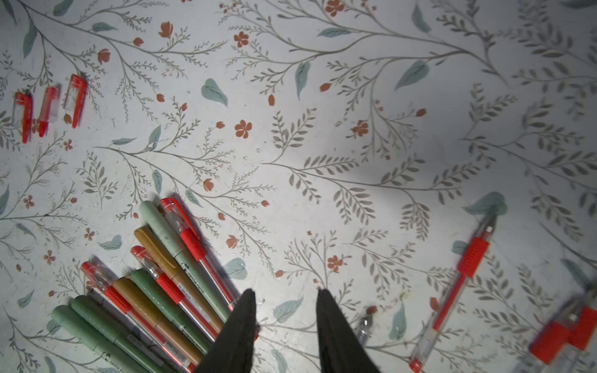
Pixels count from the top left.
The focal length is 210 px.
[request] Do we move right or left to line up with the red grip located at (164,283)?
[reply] With the gripper as reference, the red grip located at (164,283) sits to the left.
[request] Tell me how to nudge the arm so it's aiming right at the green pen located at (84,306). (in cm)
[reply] Aligning the claw with the green pen located at (84,306) in the gripper's own frame takes 20.3 cm left and 10.6 cm down.
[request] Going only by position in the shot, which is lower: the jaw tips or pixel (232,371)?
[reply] Pixel (232,371) is lower in the shot.
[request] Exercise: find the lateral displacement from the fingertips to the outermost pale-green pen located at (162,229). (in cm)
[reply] The lateral move that lines the hand up with the outermost pale-green pen located at (162,229) is 12.0 cm left.
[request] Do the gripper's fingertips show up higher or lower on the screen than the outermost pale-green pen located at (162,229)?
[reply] The gripper's fingertips are lower in the photo.
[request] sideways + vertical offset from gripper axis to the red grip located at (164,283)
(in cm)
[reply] In gripper coordinates, pointing the fingers straight at the red grip located at (164,283) calls for a shift of 11.6 cm left and 7.6 cm down.
